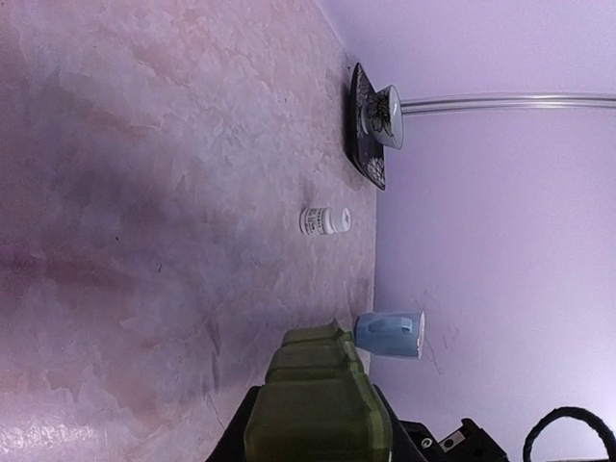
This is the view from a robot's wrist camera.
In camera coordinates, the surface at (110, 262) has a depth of 16.3 cm.
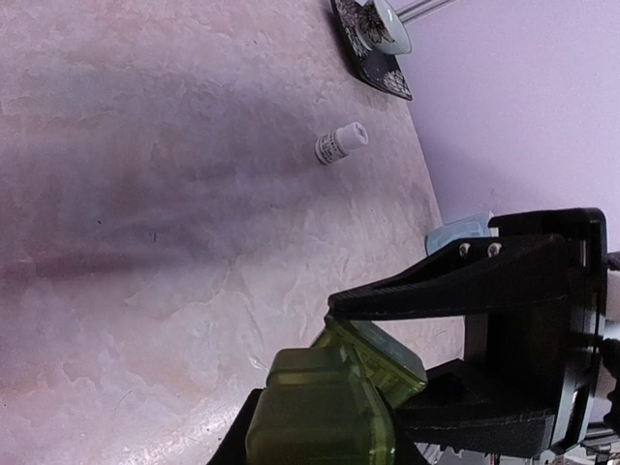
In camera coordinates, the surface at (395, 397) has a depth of 10.2 cm.
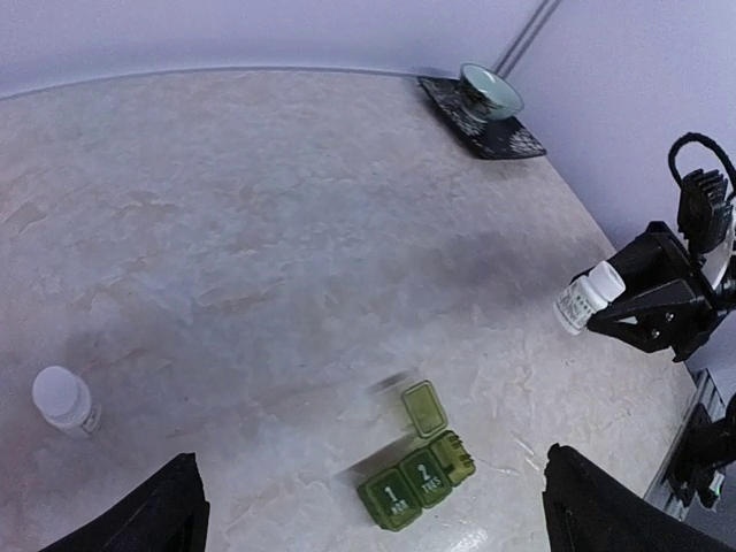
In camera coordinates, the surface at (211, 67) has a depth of 47.7 cm.
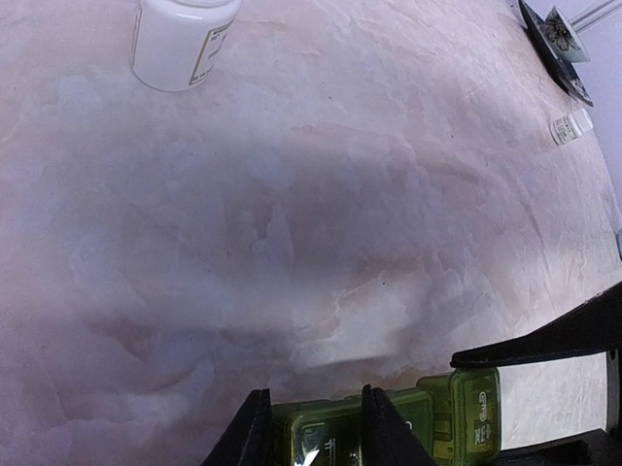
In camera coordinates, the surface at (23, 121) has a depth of 8.6 cm.
